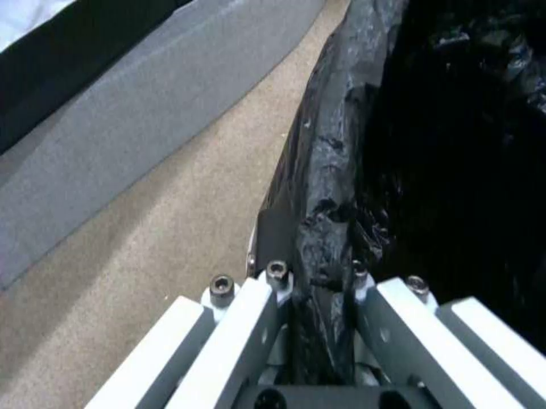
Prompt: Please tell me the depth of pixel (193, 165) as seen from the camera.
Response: about 0.559 m

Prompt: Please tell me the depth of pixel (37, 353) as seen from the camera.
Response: about 0.399 m

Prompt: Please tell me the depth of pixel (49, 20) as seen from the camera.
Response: about 0.266 m

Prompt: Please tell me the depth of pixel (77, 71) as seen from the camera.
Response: about 0.337 m

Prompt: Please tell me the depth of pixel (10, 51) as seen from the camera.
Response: about 0.253 m

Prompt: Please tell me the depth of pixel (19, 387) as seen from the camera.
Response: about 0.379 m

